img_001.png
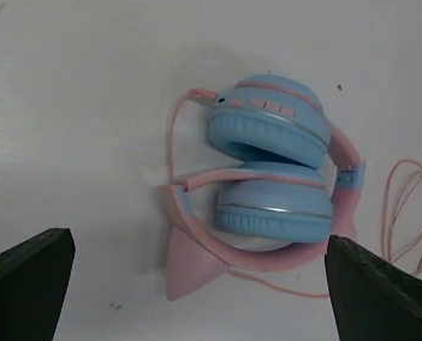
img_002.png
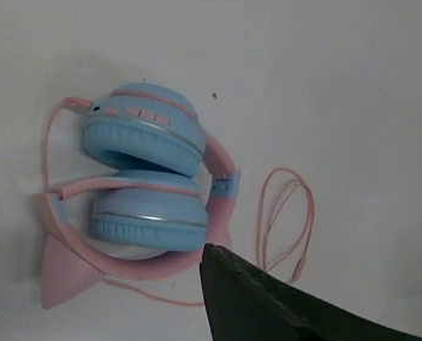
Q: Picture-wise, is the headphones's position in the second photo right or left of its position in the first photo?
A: Left
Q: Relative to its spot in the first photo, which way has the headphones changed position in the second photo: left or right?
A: Left
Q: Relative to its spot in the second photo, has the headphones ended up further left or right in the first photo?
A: Right
